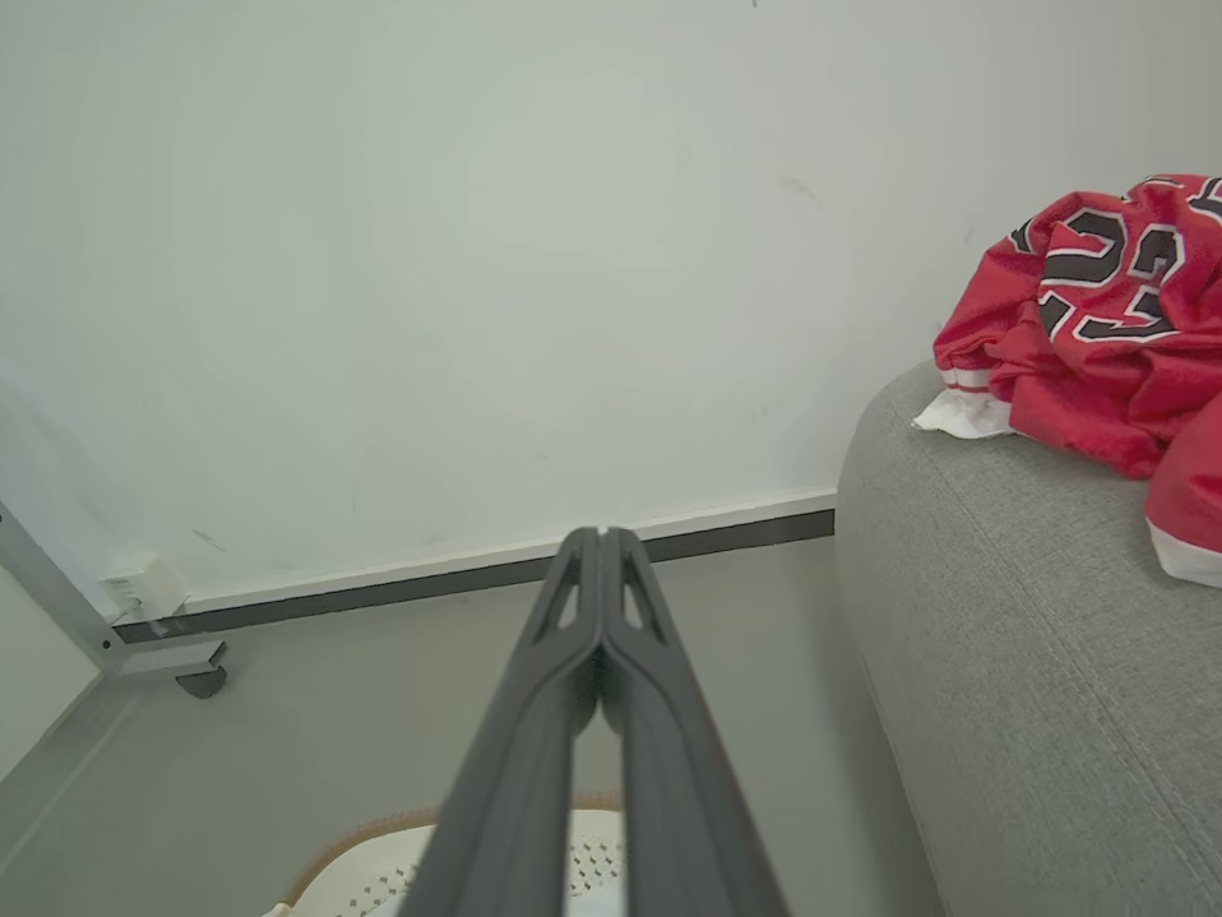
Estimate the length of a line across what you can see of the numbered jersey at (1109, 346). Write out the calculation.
Real size ≈ 13.4 cm
Edge pixels: (1083, 453), (1150, 178)
Apparent size = √((1150 − 1083)² + (453 − 178)²) = 283 px
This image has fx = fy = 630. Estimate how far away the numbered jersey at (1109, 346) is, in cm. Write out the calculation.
Depth = focal length × real size / apparent size = 630 × 13.4 / 283 = 29.8 cm
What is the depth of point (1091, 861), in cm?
21.2
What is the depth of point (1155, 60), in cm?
51.8
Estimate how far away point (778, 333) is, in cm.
69.4
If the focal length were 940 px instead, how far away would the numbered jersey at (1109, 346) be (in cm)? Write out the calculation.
Depth = focal length × real size / apparent size = 940 × 13.4 / 283 = 44.5 cm
